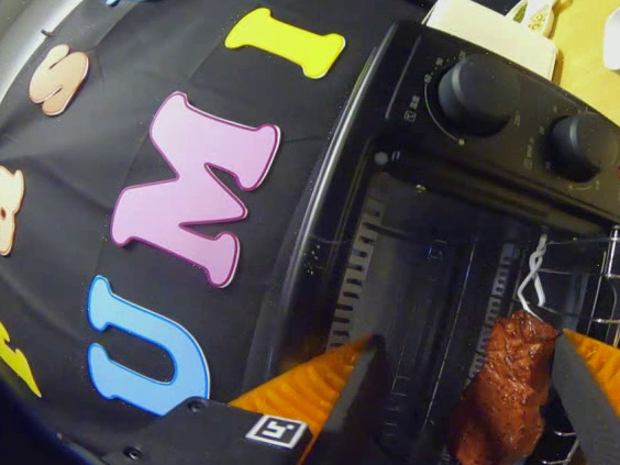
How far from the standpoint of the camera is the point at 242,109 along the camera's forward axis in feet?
2.471

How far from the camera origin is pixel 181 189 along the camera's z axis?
72.3 centimetres

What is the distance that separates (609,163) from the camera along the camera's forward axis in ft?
0.380

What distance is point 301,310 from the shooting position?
132 mm

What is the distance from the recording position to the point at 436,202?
0.150 meters

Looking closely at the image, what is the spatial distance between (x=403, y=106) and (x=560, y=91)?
0.083 meters

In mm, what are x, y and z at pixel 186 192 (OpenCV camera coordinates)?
(-266, -82, 721)

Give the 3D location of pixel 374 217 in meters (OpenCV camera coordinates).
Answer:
(0.026, -0.007, 0.147)

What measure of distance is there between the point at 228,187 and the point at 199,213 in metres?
0.085

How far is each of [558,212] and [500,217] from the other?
28mm

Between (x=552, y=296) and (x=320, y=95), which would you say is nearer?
(x=552, y=296)

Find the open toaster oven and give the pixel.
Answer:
(450,223)

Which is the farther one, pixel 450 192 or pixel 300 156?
pixel 300 156

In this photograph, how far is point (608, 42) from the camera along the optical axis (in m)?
0.145

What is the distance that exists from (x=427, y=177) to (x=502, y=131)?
40 millimetres

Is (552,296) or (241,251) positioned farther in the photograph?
(241,251)

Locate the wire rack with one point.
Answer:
[582, 277]

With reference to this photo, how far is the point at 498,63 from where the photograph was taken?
11.4 centimetres

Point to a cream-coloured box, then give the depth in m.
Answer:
[487,24], 0.260 m

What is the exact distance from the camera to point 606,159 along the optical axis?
0.378 feet
